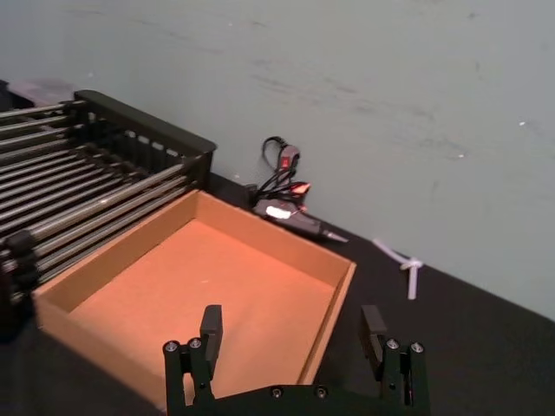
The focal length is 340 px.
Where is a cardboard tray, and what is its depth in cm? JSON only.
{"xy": [137, 295], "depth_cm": 30.5}
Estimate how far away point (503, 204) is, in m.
0.38
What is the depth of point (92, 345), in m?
0.24
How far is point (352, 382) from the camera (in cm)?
28.4
